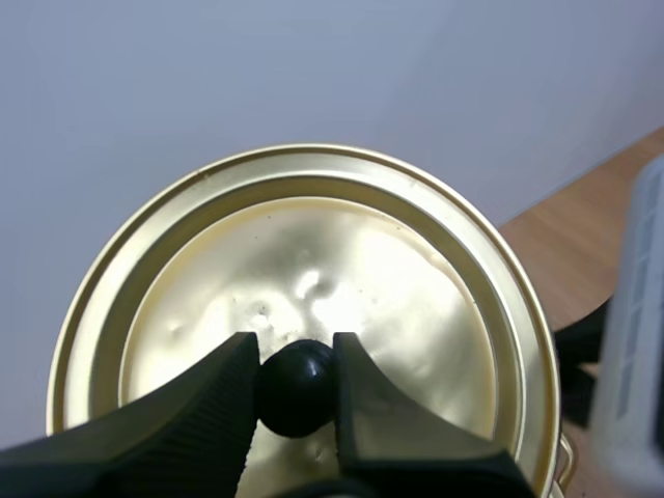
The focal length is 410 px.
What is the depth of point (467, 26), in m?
0.321
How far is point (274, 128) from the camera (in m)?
0.295
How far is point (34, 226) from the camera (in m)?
0.256
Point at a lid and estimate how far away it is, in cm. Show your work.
Pixel: (288, 243)
Edges: (87, 275), (548, 334)
Size in the image = √((548 − 87)² + (334 − 275)²) = 465 px
Real size ≈ 15.7 cm
Distance = focal length × real size / size in the image = 410 × 15.7 / 465 = 13.8 cm
